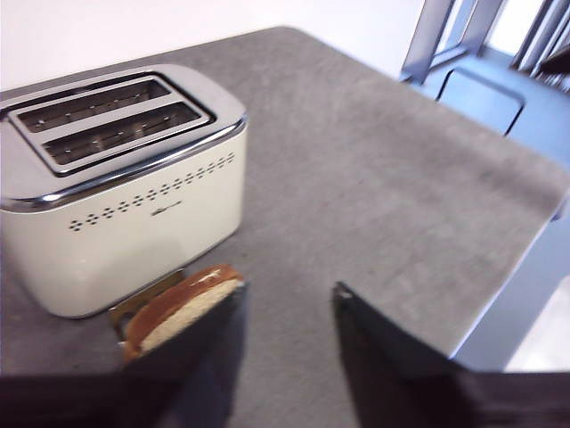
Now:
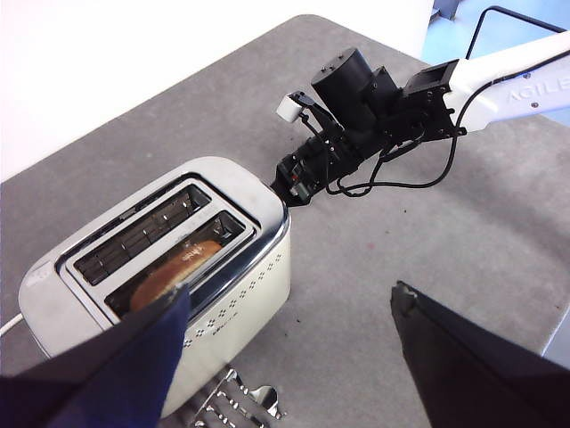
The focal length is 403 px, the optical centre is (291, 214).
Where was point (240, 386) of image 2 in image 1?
hidden
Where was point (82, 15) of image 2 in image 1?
out of view
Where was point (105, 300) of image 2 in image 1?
[42, 145]
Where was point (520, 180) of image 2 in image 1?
[470, 172]
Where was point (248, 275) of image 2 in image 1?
[195, 155]
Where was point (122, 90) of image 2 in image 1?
[100, 44]
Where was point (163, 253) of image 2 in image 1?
[112, 121]
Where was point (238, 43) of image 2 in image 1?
[221, 35]
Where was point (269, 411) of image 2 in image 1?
hidden
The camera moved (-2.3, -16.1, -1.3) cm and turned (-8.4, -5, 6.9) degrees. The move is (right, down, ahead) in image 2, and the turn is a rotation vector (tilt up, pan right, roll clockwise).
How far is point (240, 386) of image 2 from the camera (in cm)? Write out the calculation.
Same point in image 1: hidden, so can't triangulate
Estimated depth ≈ 48.4 cm
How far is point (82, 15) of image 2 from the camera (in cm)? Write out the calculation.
Same point in image 1: out of view, so can't triangulate
Estimated depth ≈ 64.3 cm
